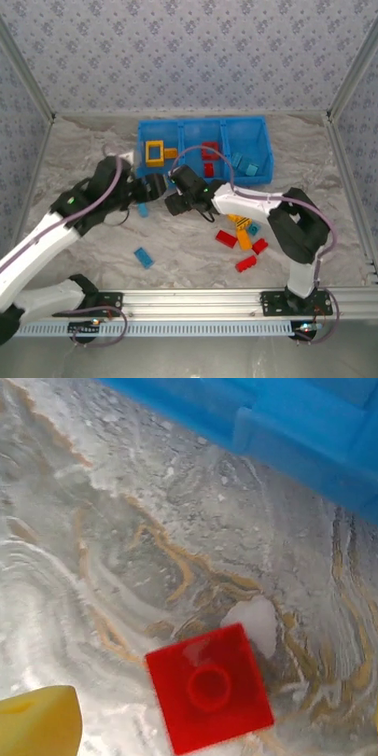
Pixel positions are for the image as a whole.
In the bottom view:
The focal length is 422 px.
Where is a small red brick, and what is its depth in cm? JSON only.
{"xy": [210, 688], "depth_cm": 12.8}
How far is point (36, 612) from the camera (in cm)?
15.5
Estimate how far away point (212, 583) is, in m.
0.153
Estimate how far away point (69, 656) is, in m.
0.152
